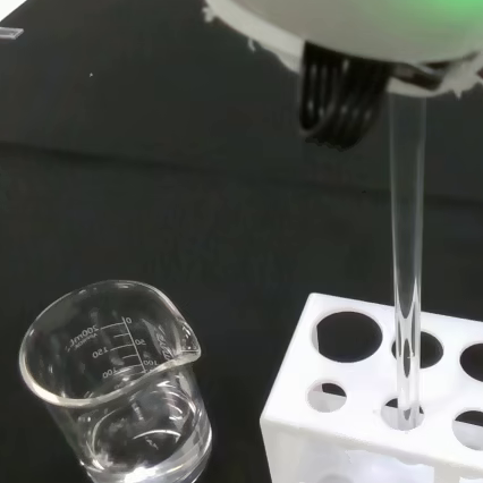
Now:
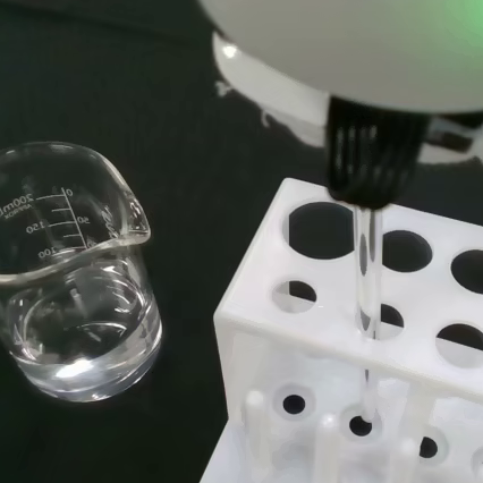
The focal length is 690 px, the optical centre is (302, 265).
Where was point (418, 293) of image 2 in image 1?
[435, 385]
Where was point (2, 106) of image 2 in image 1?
[57, 242]
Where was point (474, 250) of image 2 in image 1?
[479, 343]
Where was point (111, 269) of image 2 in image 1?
[165, 383]
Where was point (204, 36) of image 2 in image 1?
[228, 164]
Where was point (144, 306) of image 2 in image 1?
[196, 414]
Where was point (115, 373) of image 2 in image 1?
[173, 476]
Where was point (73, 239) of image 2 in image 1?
[131, 359]
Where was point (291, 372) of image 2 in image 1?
[331, 464]
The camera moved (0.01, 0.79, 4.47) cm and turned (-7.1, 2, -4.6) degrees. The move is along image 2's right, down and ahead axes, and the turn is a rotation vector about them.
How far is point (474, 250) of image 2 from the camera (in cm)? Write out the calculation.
Same point in image 1: (479, 343)
Lens distortion: small
Without the rotation = (479, 343) rotated by (7.1, -2, 4.6) degrees = (449, 270)
Parallax in x = 449 - 474 = -25 px
Pixels from centre = 449 - 302 = 147 px
Depth = (focal length * move right - pixels from centre * move ahead) / parallax = (690 * 0.01 - 147 * 4.47) / (-25) = (6.9 - 657.09) / (-25) = -650.19 / (-25) = 26.0 cm
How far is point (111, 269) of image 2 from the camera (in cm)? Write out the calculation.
Same point in image 1: (165, 383)
Lens distortion: small
Without the rotation = (165, 383) rotated by (7.1, -2, 4.6) degrees = (136, 285)
Parallax in x = 136 - 111 = 25 px
Pixels from centre = 136 - 302 = -166 px
Depth = (focal length * move right - pixels from centre * move ahead) / parallax = (690 * 0.01 - (-166) * 4.47) / 25 = (6.9 - (-742.02)) / 25 = 748.92 / 25 = 30.0 cm
